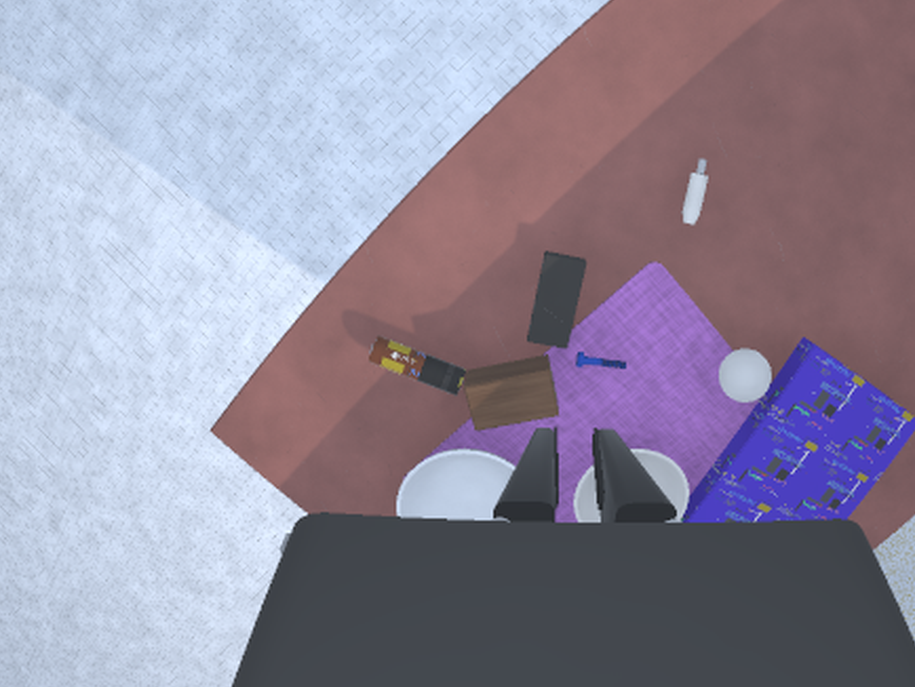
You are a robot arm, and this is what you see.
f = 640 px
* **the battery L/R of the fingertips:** Left
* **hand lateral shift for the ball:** 5.3 inches right
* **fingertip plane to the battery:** 9.8 inches
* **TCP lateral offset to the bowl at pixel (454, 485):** 3.2 inches left
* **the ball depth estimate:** 17.3 inches
